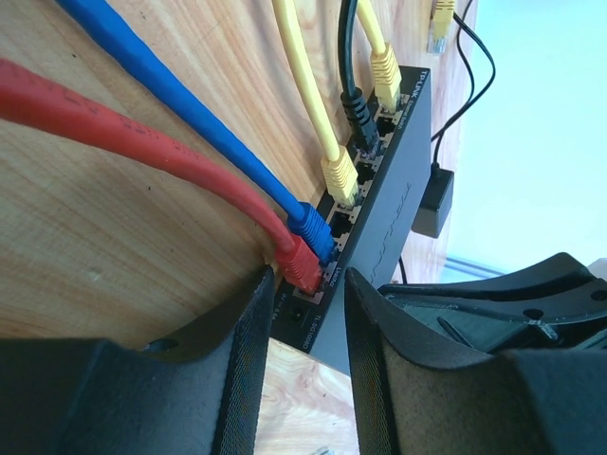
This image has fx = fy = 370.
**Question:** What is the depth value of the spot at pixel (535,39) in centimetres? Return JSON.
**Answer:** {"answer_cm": 42.4}

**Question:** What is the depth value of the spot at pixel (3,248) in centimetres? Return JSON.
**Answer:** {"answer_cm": 6.5}

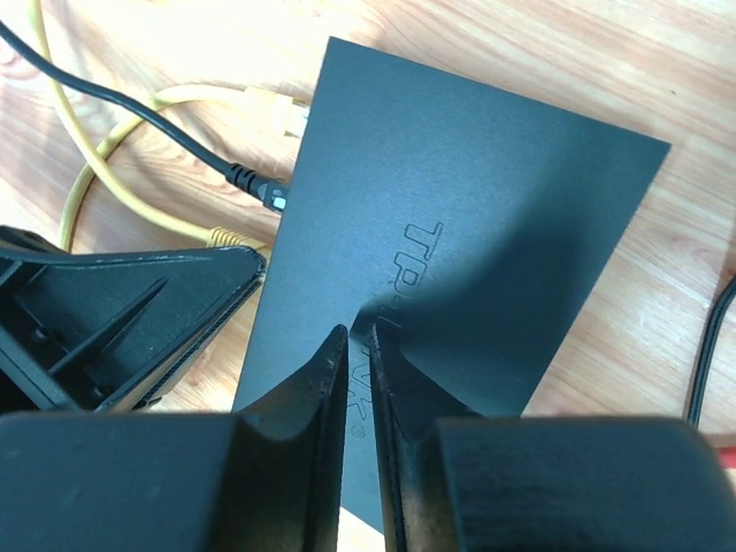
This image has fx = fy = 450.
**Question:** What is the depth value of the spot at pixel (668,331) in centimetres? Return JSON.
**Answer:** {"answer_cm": 13.4}

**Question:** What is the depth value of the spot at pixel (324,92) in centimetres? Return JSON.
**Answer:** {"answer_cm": 13.3}

